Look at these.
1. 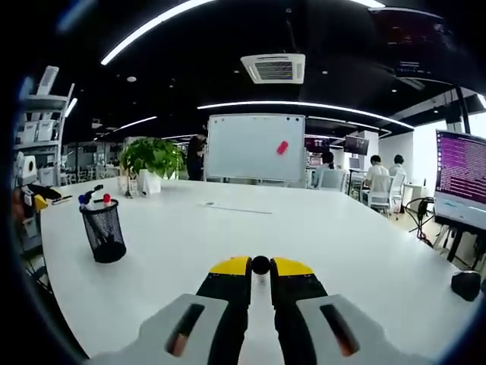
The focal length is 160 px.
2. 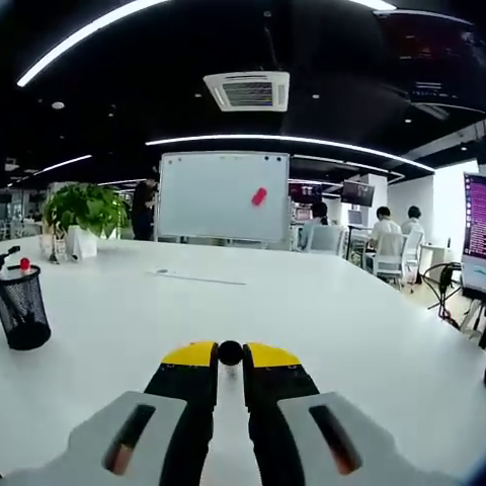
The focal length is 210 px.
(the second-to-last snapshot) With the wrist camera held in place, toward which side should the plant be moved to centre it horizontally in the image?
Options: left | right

right

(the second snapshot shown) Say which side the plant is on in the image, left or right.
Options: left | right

left

